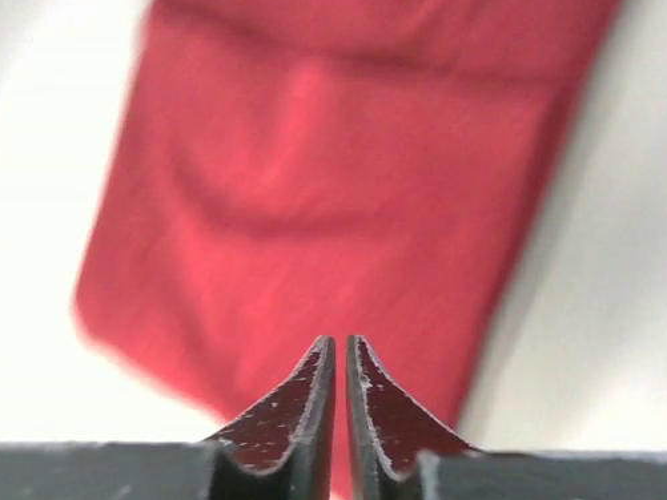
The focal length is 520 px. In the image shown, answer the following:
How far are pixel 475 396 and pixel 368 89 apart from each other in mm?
146

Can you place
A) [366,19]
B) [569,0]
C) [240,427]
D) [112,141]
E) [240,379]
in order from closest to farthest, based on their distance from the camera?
[240,427] < [569,0] < [366,19] < [240,379] < [112,141]

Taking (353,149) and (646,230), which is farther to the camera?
(353,149)

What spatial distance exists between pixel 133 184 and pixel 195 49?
8.5 cm

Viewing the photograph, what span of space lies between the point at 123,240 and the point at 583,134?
0.255 meters

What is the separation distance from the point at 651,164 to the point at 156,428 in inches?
12.63

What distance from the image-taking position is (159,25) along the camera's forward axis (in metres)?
0.295

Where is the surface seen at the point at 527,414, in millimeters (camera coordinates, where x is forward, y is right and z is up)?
(225, 87, -73)

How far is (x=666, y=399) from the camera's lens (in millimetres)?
198

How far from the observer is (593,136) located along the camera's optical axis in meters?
0.205

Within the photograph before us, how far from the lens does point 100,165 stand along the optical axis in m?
0.347

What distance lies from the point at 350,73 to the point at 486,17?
0.060m

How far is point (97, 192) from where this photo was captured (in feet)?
1.149

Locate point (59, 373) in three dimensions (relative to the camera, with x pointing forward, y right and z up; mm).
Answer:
(391, -205, -92)

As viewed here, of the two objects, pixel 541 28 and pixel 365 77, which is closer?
pixel 541 28

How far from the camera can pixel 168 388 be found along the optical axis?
12.05 inches

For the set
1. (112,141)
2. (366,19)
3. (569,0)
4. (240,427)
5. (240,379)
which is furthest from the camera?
(112,141)

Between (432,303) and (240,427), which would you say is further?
(432,303)

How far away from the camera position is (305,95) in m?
0.243

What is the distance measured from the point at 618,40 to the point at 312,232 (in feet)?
0.483

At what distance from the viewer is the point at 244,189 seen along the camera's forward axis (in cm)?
26.5

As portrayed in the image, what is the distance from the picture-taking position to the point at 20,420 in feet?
1.390

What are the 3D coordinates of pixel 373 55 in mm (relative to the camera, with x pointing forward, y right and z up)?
(228, 17, 84)
